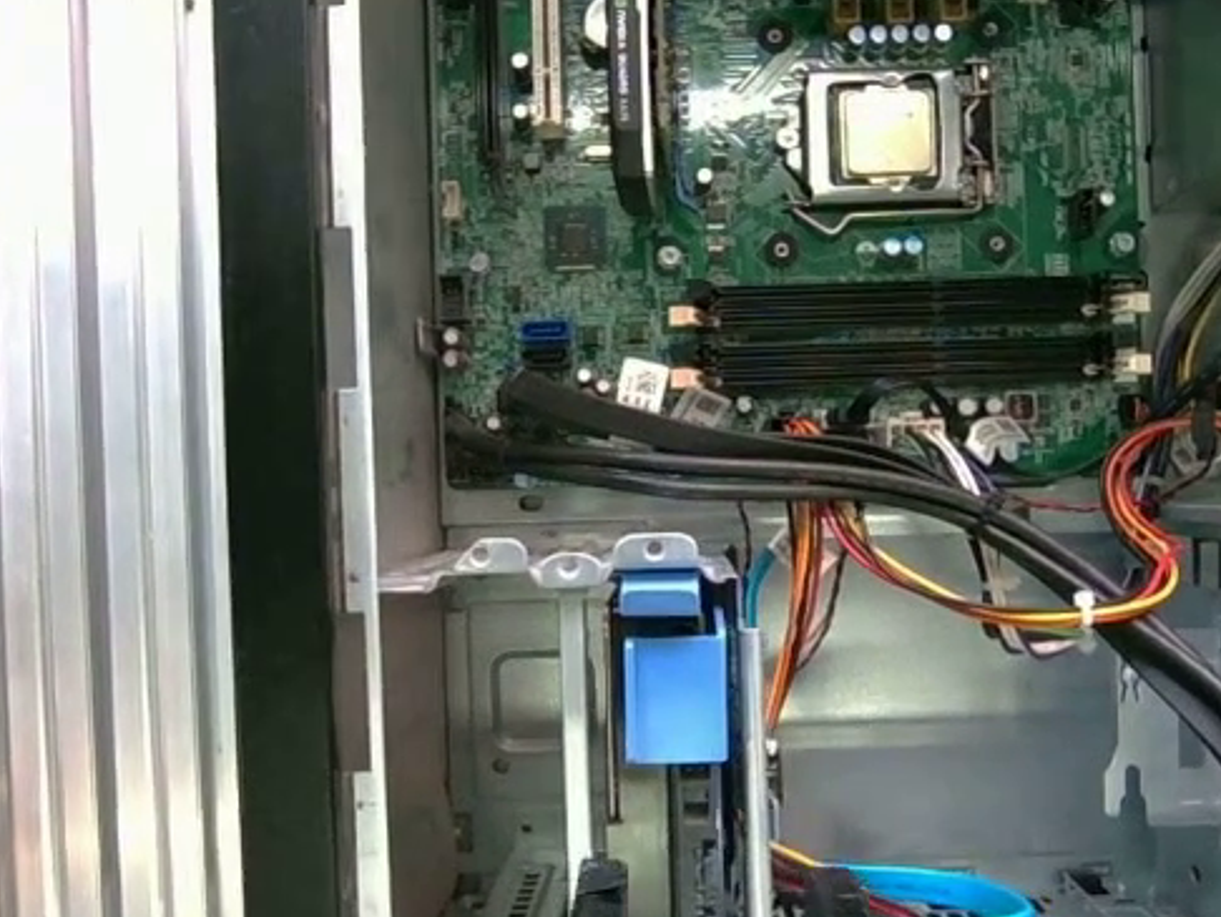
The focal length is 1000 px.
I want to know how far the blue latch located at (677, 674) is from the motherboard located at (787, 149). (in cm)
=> Approximately 21.1 centimetres.
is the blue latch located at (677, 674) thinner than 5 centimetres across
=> Yes.
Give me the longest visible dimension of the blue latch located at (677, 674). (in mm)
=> Approximately 40 millimetres.
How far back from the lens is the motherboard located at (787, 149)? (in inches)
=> Approximately 13.4 inches.
